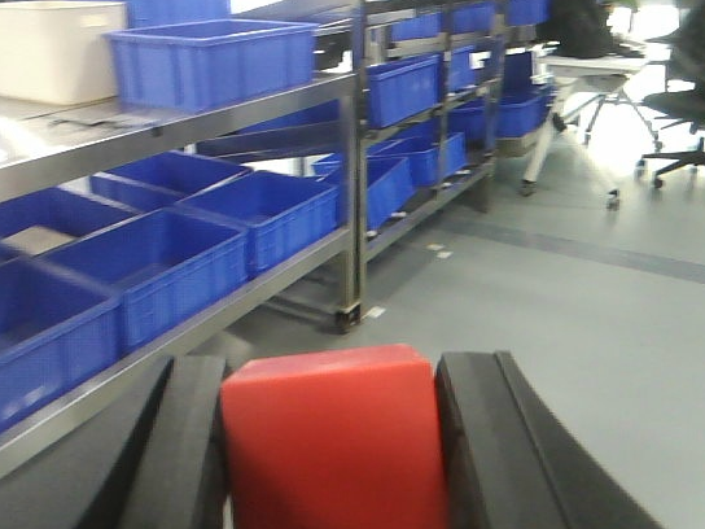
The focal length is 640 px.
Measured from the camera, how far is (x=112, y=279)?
1.665m

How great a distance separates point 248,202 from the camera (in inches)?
83.25

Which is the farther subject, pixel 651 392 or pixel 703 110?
pixel 703 110

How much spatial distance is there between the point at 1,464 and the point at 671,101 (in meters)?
3.618

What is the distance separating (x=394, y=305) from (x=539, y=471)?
2342mm

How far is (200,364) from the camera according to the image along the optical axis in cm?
10.4

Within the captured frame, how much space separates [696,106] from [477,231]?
147.7cm

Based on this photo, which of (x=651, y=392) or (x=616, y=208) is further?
(x=616, y=208)

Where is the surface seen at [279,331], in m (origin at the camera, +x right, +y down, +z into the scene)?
(-0.256, 0.233, 2.237)

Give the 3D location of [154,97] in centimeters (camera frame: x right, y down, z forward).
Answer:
(-47.5, -40.0, 151.4)

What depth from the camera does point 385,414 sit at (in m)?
0.098

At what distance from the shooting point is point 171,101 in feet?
4.870

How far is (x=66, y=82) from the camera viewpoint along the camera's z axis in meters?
1.510

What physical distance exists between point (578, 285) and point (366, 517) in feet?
8.573

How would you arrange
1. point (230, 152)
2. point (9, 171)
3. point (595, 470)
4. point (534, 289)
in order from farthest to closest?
point (534, 289) → point (230, 152) → point (9, 171) → point (595, 470)

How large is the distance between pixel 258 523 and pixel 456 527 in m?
0.031

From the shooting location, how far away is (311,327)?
88.73 inches

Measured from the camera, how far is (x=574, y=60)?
10.345ft

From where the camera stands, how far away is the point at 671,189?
11.842ft

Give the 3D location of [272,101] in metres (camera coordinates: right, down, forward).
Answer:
(-0.197, -0.403, 1.562)

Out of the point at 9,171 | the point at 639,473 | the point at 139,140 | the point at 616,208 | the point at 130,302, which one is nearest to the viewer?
the point at 9,171

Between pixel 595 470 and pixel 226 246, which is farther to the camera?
pixel 226 246

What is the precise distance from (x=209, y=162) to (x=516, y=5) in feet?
5.708
